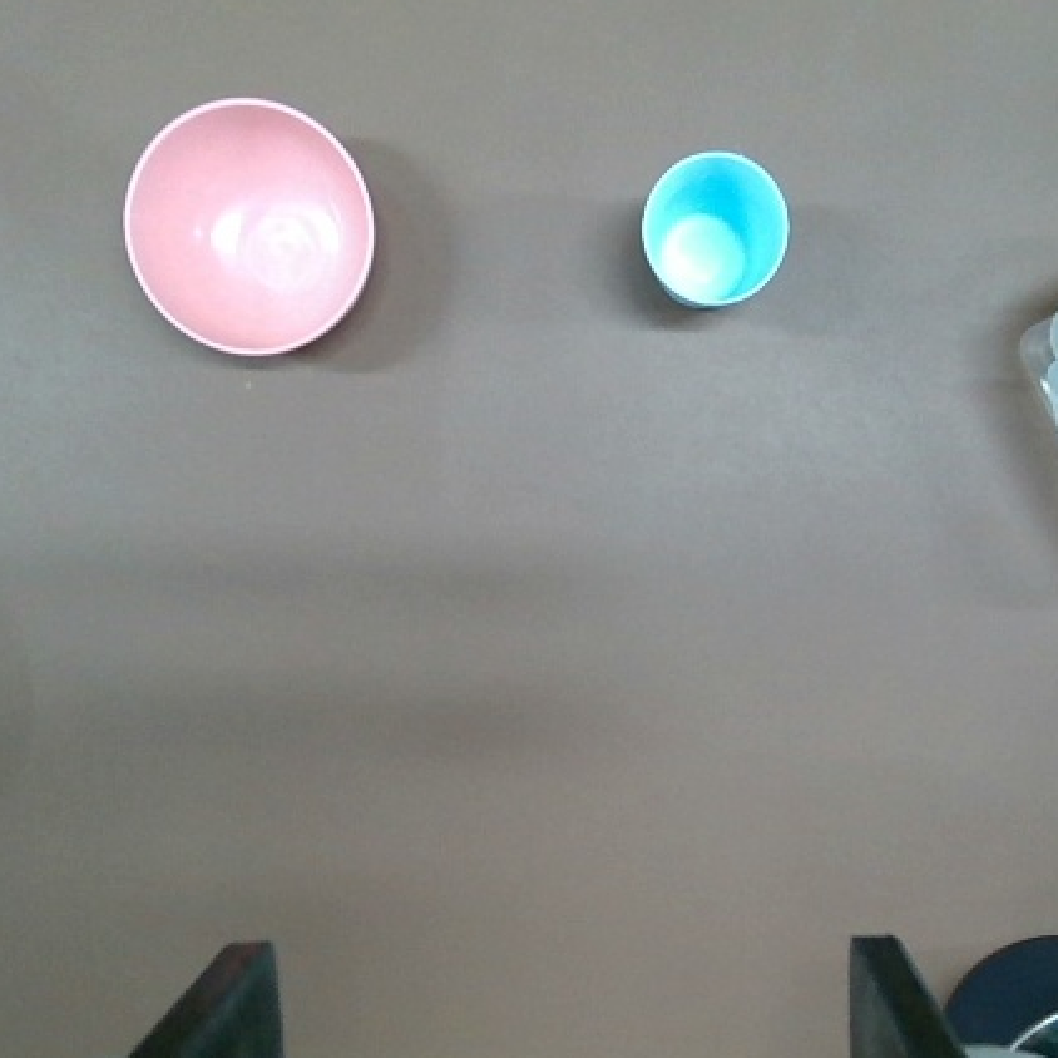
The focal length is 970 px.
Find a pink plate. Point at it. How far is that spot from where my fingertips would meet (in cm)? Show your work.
Where the fingertips would meet: pixel (569, 951), depth ≈ 16.4 cm
Pink plate: pixel (251, 224), depth ≈ 57.1 cm
Ahead = object depth − fingertip depth = 57.1 − 16.4 = 40.7 cm
Right of the fingertips ≈ -21.5 cm
Down from the fingertips ≈ -28.1 cm
Straight-line distance = √(ahead² + right² + down²) = √(40.7² + (-21.5)² + (-28.1)²) = 53.9 cm
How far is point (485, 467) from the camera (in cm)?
60.3
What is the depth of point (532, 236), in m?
0.583
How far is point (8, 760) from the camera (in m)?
0.627
